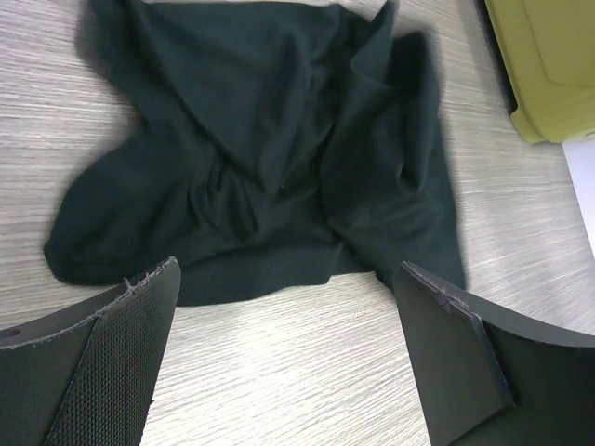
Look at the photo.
Q1. What distance separates point (361, 28) from the camera?
(a) 0.697 m
(b) 1.488 m
(c) 0.327 m
(d) 3.176 m
A1. c

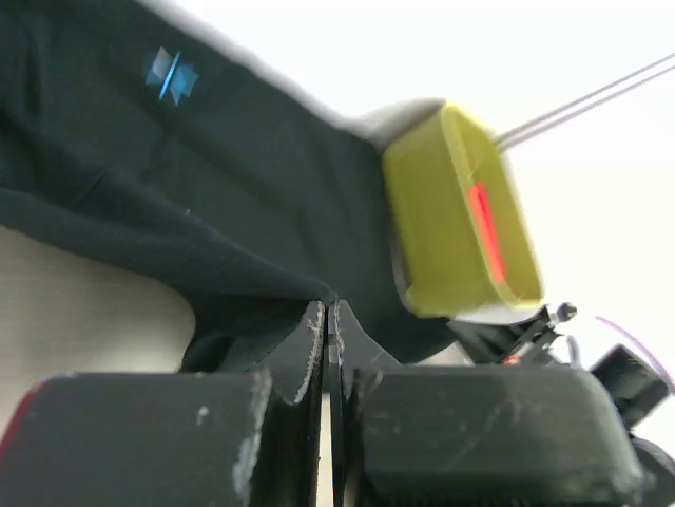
Q2. What distance separates point (239, 104) from the camera?
(a) 0.566 m
(b) 0.263 m
A2. a

